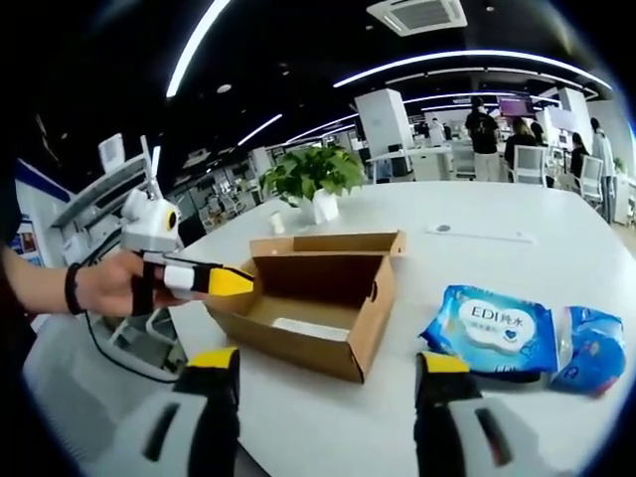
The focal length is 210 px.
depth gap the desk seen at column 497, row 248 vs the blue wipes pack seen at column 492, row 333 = 0.6 feet
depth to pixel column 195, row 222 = 8.0 feet
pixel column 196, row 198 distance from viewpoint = 16.2 feet
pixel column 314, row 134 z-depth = 17.8 feet
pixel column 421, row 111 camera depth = 15.7 feet
